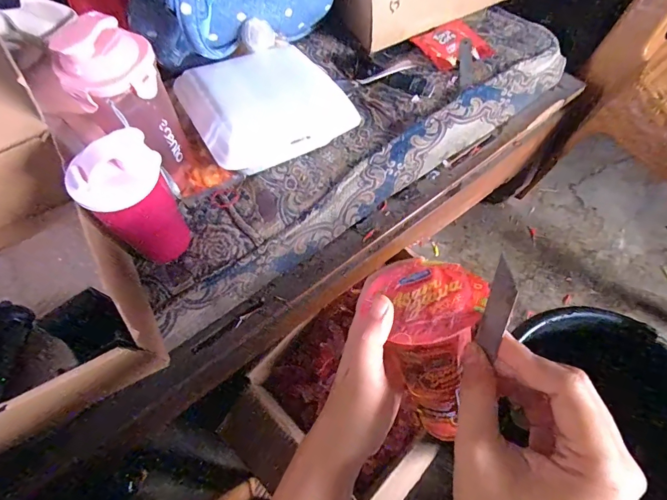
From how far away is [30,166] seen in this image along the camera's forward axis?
414mm

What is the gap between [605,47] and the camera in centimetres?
61.0

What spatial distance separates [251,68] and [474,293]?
1.345 ft

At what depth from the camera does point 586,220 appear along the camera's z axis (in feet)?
2.704

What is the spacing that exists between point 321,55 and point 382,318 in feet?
1.763

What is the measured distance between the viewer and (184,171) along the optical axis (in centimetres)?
47.5

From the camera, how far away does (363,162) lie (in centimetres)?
48.9

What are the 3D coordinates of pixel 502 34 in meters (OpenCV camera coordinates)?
(0.259, -0.329, 0.579)

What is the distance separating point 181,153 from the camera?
1.511ft

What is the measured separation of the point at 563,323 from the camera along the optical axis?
1.687ft

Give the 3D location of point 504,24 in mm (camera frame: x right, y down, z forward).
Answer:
(269, -354, 595)

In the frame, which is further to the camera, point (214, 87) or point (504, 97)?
point (504, 97)

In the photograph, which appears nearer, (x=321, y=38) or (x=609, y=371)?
(x=609, y=371)

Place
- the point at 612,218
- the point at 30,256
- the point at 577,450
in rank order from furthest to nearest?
1. the point at 612,218
2. the point at 30,256
3. the point at 577,450

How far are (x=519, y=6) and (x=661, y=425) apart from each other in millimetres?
643

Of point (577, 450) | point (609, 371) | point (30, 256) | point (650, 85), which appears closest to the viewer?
point (577, 450)

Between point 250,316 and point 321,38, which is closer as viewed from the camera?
point 250,316

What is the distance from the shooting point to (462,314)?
20.3cm

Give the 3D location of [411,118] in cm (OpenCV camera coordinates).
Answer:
(10.5, -17.7, 51.2)

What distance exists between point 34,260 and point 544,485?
516 millimetres

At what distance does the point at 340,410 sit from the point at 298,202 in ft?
0.986

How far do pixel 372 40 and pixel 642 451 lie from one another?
657 mm

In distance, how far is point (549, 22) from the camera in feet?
2.038
